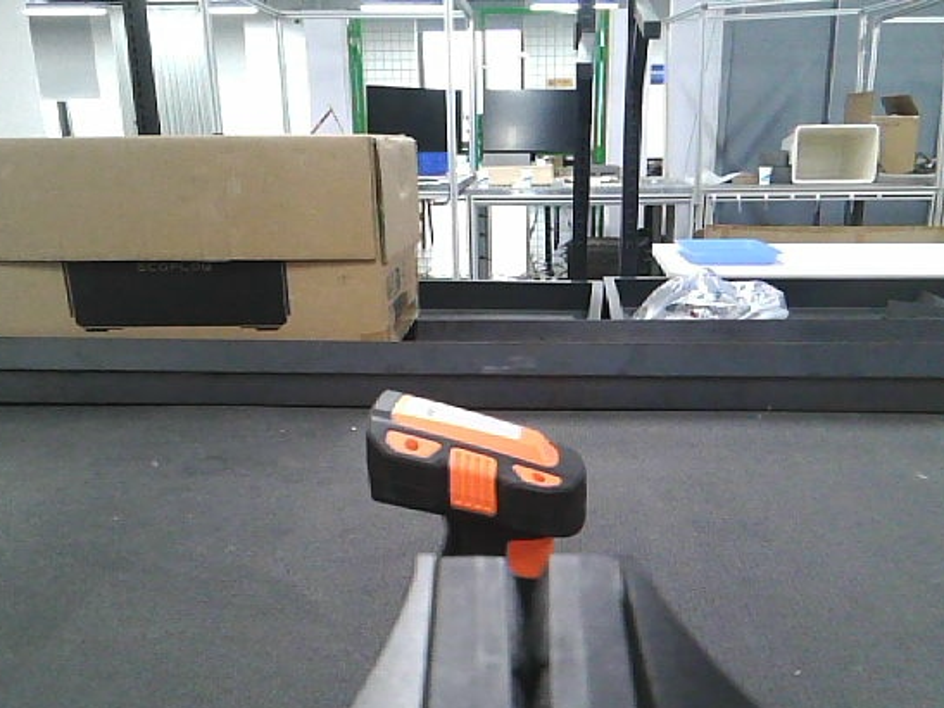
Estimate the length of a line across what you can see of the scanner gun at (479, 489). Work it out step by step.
True size ≈ 10.1 cm
Endpoints: (367, 458), (583, 518)
Apparent size = sqrt((583 - 367)^2 + (518 - 458)^2) = 224 px
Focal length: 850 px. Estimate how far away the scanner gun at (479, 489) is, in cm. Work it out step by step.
Depth = focal length * true size / apparent size = 850 * 10.1 / 224 = 38.3 cm
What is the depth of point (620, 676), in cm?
8.9
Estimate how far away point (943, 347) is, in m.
0.911
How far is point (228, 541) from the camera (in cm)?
65.9
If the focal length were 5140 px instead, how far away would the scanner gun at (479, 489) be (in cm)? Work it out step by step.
Depth = focal length * true size / apparent size = 5140 * 10.1 / 224 = 231.8 cm
